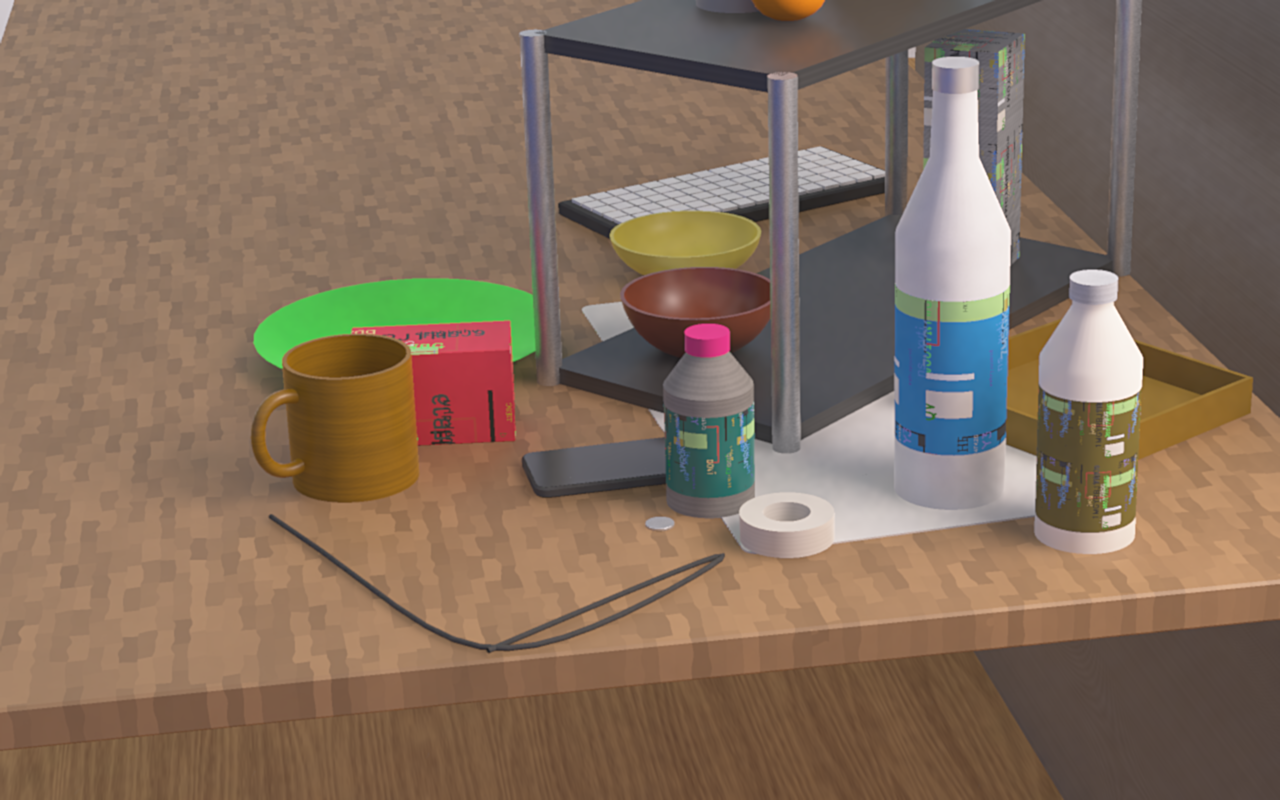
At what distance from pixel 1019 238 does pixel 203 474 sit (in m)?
0.744

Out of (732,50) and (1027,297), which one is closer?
(732,50)

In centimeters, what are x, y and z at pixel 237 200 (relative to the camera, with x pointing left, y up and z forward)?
(38.7, 19.2, 244.6)

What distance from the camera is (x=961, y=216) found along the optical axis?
65.22 inches

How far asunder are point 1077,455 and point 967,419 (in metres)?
0.094

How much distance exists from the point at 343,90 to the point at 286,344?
2.765 feet

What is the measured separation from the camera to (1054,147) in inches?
116.43

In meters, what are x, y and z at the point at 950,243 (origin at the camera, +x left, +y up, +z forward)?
(-0.202, 0.102, 1.657)

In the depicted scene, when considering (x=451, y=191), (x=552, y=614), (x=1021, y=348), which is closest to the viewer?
(x=552, y=614)

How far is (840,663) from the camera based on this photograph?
62.36 inches

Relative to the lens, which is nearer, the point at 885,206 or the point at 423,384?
the point at 423,384

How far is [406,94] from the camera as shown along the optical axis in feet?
9.170

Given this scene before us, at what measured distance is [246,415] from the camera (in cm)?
192.9

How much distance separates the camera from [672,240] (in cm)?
224.6

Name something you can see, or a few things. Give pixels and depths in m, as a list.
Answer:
- phone (596, 468): 1.789 m

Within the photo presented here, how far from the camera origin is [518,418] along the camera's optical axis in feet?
6.253

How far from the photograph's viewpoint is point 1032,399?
1898 millimetres

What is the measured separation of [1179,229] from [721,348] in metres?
1.008
